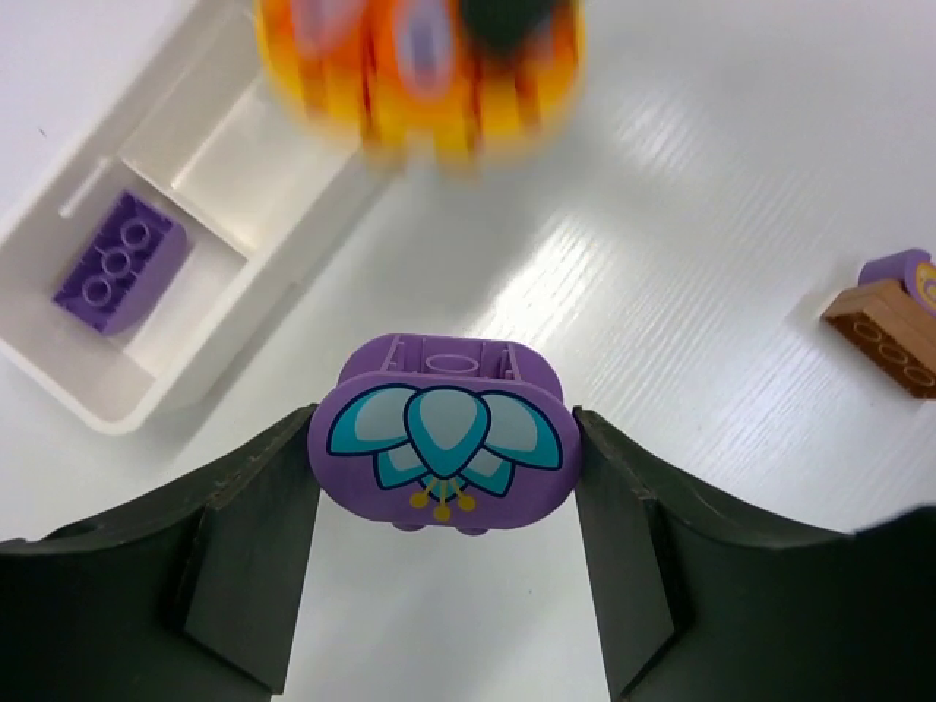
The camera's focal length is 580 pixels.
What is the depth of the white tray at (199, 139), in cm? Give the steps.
True span ≈ 17.0 cm
Edges: (45, 386), (280, 106)
Span in the image = sqrt((280 - 45)^2 + (386 - 106)^2) = 366 px
Distance from the camera = focal length * true span / span in the image = 580 * 17.0 / 366 = 26.9 cm
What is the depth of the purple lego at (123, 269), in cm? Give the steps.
True span ≈ 6.2 cm
Edges: (88, 325), (160, 214)
Span in the image = sqrt((160 - 88)^2 + (325 - 214)^2) = 132 px
Distance from the camera = focal length * true span / span in the image = 580 * 6.2 / 132 = 27.2 cm
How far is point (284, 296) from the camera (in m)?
0.29
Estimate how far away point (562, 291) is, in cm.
28.8
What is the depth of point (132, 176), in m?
0.26
